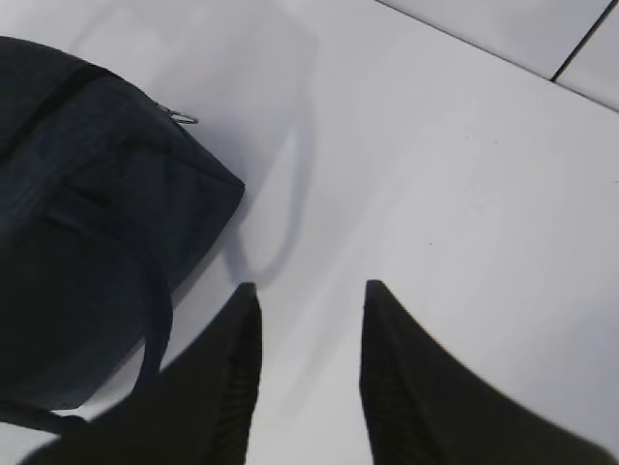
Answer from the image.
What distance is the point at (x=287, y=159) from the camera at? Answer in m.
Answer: Around 0.416 m
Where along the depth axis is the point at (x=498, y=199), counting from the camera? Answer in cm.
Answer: Around 38.3 cm
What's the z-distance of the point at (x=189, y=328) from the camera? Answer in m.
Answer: Around 0.403 m
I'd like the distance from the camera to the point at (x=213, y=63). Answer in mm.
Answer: Around 448 mm
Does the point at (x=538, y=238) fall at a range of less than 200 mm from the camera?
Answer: No
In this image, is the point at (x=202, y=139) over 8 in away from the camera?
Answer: Yes
